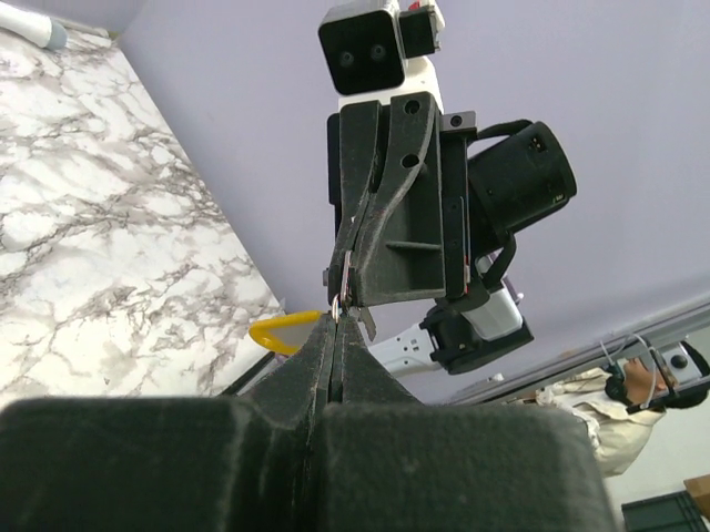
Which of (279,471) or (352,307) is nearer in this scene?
(279,471)

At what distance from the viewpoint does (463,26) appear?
0.725 m

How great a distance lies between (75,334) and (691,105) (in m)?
0.936

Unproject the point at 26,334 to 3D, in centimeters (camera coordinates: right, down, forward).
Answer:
(-38.6, 7.3, 49.9)

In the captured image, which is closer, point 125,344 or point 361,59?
point 361,59

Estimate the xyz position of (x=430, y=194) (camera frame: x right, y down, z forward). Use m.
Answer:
(0.036, -0.038, 0.215)

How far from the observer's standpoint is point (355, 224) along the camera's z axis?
17.1cm

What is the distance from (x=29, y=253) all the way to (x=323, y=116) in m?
0.537

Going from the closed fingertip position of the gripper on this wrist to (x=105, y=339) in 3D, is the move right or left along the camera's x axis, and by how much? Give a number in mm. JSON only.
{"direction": "left", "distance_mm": 331}

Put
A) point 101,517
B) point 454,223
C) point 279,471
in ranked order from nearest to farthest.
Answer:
point 101,517
point 279,471
point 454,223

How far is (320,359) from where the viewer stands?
0.102 m

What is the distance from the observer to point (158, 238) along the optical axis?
0.737 meters

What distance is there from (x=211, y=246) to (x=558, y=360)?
0.696 metres

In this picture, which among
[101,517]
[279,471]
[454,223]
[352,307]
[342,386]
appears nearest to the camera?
[101,517]

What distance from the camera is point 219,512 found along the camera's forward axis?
3.5cm

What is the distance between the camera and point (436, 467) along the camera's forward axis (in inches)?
1.22

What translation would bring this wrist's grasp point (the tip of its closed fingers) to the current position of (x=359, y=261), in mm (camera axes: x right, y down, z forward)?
(7, -22, 3)

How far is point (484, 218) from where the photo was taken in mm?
304

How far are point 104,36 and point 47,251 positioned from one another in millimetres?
556

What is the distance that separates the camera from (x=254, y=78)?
0.866m

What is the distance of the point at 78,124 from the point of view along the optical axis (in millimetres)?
707

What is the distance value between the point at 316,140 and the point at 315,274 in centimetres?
27.9

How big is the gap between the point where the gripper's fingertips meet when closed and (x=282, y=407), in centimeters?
7.5

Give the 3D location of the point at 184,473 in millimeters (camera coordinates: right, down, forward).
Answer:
(-12, 14, 31)

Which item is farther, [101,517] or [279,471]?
[279,471]

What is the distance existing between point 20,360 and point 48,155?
32.1cm

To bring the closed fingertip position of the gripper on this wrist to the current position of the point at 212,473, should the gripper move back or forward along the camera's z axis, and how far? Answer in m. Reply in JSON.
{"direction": "back", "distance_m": 0.115}
